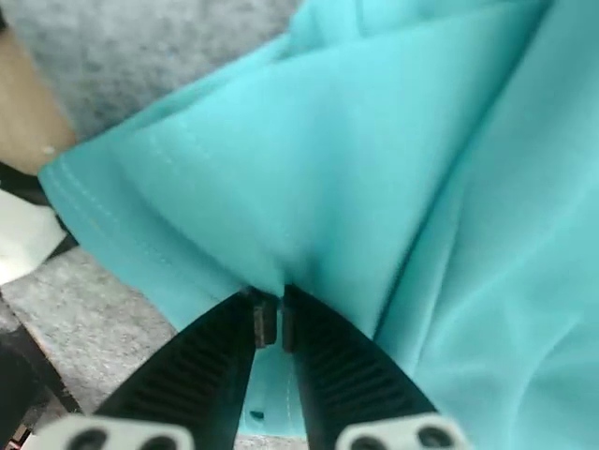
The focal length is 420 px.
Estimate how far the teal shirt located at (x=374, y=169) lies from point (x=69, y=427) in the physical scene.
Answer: 7.1 cm
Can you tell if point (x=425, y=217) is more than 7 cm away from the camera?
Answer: yes
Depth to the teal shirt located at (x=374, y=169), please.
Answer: 8.6 cm
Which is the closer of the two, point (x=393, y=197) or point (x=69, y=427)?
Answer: point (x=69, y=427)
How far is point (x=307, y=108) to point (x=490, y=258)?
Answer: 5.5 cm
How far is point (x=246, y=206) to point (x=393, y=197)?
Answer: 3.3 cm
